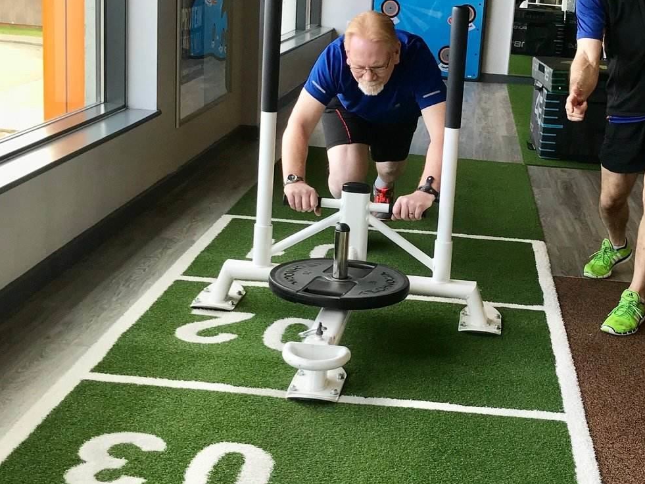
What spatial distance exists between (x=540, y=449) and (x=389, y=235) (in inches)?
41.0

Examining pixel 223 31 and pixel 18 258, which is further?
pixel 223 31

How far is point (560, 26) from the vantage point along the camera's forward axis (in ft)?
33.7

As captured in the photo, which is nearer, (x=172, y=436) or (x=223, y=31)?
(x=172, y=436)

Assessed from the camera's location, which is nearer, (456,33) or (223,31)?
(456,33)

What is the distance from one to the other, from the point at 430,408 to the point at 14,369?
119cm

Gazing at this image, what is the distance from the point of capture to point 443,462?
8.23 ft

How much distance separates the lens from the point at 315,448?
2.56 m

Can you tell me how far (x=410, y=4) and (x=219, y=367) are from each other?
8002mm

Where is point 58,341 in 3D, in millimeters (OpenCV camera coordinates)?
(-799, 305, 3196)

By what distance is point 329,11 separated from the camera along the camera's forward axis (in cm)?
1061

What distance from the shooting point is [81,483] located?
7.79 ft

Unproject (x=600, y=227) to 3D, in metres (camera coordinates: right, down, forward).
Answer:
(1.38, -0.07, 4.90)

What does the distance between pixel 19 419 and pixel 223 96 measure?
12.6 ft

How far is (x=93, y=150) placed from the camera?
13.5ft

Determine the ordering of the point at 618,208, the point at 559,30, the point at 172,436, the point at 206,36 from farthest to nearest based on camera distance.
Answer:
1. the point at 559,30
2. the point at 206,36
3. the point at 618,208
4. the point at 172,436

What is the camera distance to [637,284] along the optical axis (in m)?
3.46

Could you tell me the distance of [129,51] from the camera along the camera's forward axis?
490 centimetres

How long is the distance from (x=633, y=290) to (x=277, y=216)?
1858mm

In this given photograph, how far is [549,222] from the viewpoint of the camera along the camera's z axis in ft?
16.2

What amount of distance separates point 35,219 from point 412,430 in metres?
1.64

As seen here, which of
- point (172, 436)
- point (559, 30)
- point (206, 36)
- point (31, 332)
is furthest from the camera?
point (559, 30)

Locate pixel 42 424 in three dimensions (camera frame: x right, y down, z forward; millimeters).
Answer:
(-701, 462, 2650)
